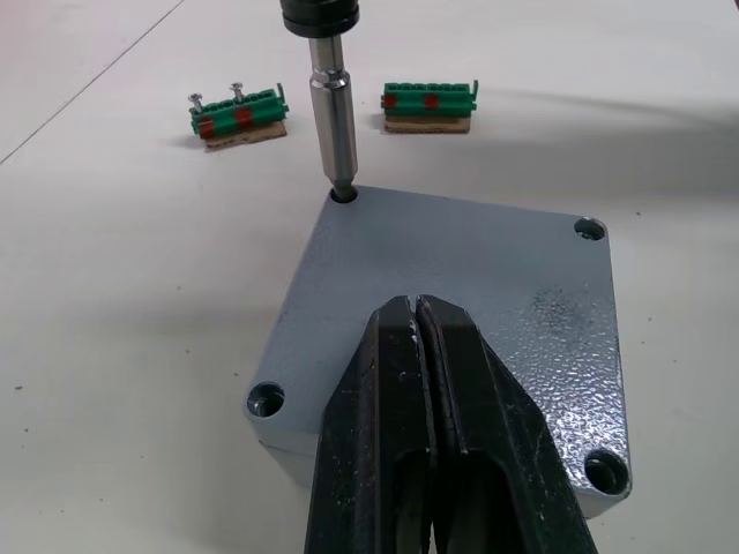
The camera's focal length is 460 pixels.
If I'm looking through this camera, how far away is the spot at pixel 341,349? 9.6 cm
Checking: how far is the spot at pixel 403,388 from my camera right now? 6.7 cm
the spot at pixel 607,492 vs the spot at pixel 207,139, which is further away the spot at pixel 207,139
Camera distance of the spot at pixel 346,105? 10.6 cm
